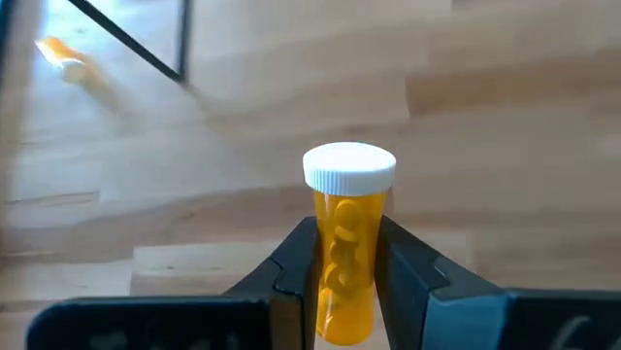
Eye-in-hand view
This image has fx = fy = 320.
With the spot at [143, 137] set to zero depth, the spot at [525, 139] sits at -0.085 meters.
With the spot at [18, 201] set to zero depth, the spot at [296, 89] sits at -0.054 meters.
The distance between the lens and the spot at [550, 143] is 0.216 meters.
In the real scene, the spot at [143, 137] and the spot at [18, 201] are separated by 0.161 meters, point to point.
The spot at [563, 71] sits 0.225 meters from the camera.
